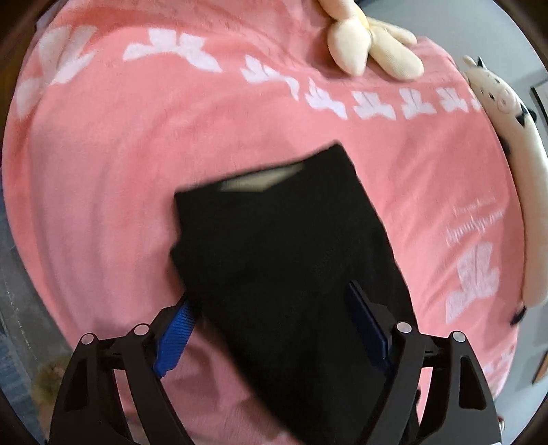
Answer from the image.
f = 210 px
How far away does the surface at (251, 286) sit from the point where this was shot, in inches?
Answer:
Approx. 4.2 inches.
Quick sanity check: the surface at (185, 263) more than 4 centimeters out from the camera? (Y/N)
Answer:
Y.
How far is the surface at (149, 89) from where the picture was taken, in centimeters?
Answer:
Approx. 11.2 centimeters.
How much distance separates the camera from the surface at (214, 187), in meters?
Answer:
Approx. 0.116 meters.
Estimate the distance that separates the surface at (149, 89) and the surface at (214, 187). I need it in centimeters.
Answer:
Approx. 10.0 centimeters.
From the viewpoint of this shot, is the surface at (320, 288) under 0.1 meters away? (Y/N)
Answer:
N.
